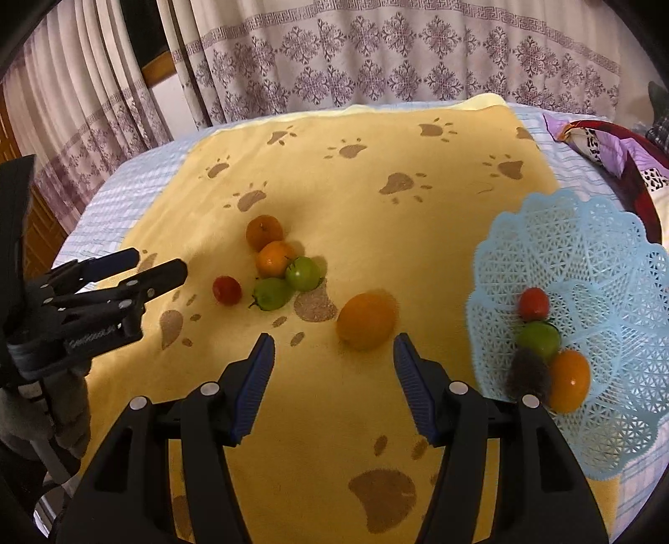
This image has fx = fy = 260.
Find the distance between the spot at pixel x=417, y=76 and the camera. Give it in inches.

About 22.7 inches

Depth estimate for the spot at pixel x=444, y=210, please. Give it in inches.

About 9.1 inches

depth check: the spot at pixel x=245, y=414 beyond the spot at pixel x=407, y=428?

No

